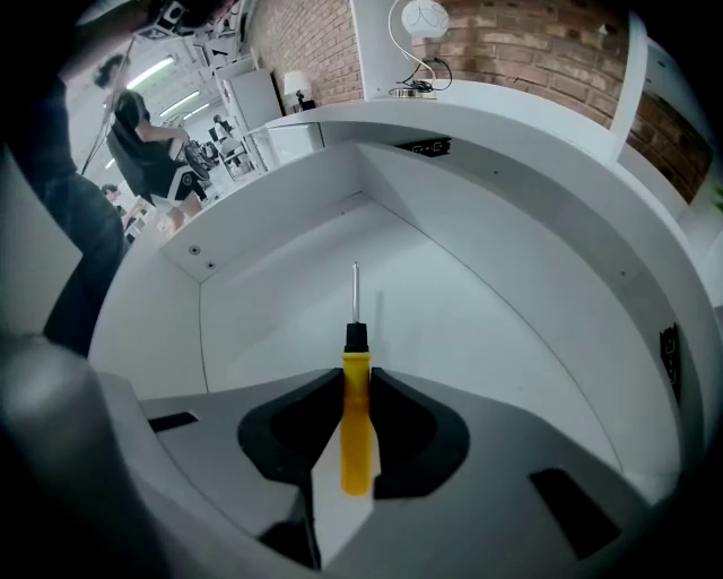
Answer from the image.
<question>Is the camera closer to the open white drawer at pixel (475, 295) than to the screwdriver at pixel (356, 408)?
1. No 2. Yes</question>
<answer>1</answer>
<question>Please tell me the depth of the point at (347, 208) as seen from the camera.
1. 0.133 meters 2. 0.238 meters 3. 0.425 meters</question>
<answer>2</answer>
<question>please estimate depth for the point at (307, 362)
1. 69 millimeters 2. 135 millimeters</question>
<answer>2</answer>
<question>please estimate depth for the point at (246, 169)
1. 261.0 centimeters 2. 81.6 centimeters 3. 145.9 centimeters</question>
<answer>1</answer>
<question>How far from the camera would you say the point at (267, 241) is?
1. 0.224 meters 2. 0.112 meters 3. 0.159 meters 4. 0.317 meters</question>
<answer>1</answer>
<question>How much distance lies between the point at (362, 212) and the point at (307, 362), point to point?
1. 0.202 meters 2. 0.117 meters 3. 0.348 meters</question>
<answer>1</answer>
